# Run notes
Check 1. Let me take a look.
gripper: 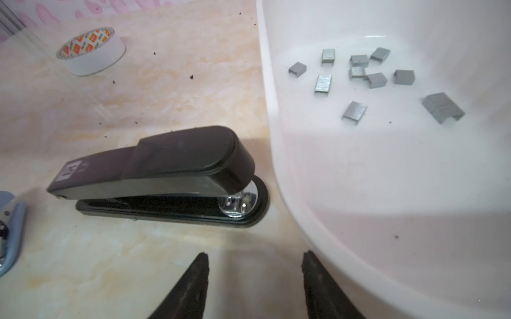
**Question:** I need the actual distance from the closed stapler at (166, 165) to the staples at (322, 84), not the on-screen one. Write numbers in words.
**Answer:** one hundred fifty-seven millimetres

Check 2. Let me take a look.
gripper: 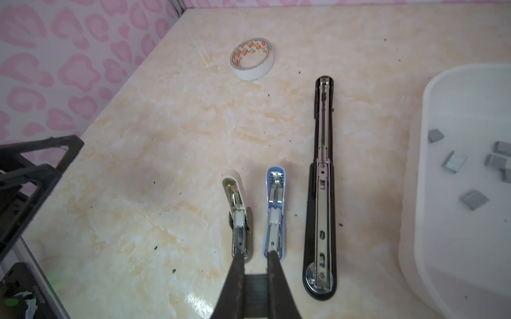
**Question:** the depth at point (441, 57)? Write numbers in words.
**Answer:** two hundred seventy-seven millimetres

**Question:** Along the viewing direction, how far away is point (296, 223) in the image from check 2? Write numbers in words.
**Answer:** two hundred thirty-seven millimetres

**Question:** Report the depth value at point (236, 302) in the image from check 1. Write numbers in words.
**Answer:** one hundred one millimetres

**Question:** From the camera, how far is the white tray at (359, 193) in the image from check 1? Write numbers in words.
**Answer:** one hundred twenty millimetres

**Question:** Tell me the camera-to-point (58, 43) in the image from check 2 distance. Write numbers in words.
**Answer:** four hundred thirty-nine millimetres

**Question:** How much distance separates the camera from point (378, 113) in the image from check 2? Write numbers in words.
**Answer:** two hundred sixty-eight millimetres

